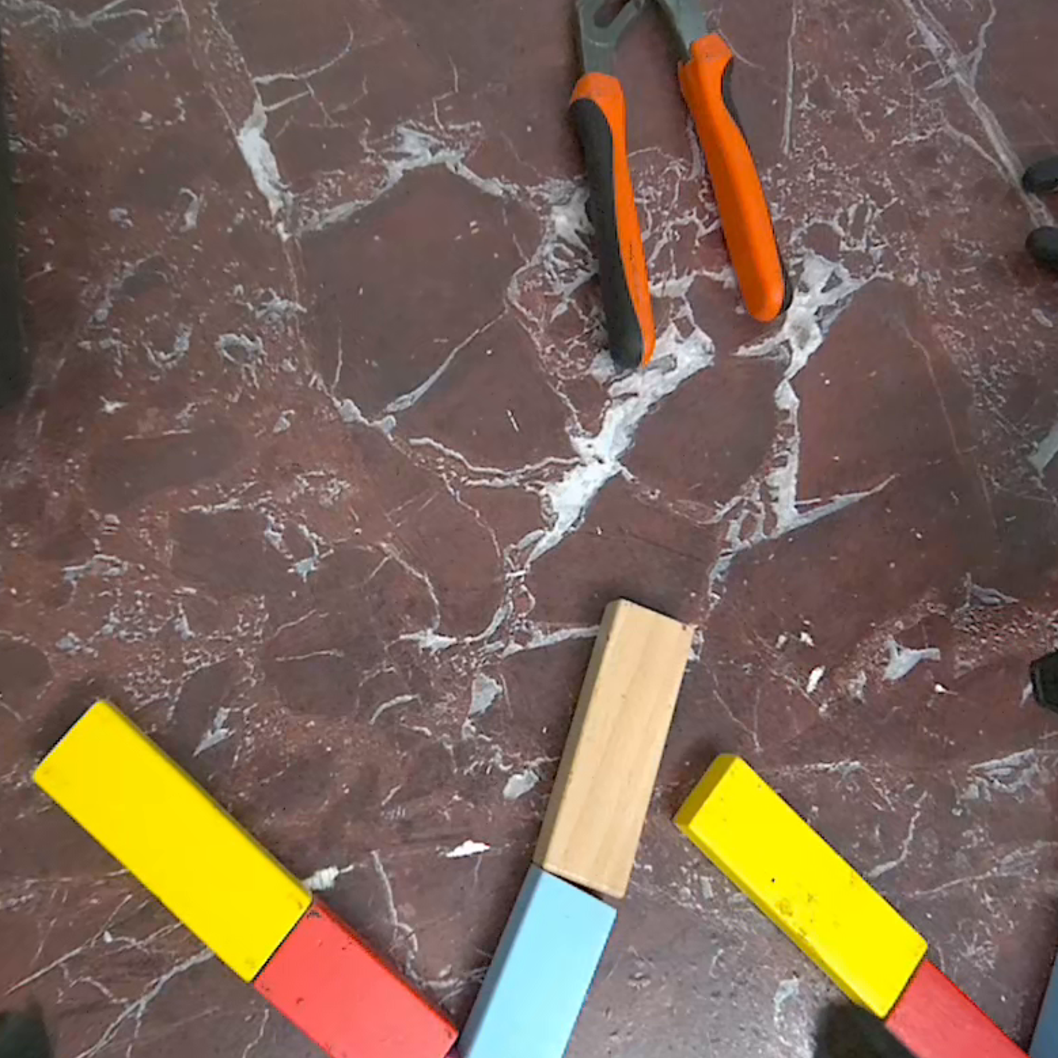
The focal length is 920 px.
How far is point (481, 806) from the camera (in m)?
0.316
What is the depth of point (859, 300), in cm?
37.3
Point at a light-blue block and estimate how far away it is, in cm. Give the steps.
Pixel: (558, 925)
Endpoints: (490, 967), (582, 1005)
Apparent size = √((582 − 490)² + (1005 − 967)²) = 100 px
Actual size ≈ 3.2 cm
Depth = focal length × actual size ÷ apparent size = 920 × 3.2 ÷ 100 = 29.4 cm
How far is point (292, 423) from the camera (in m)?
0.329
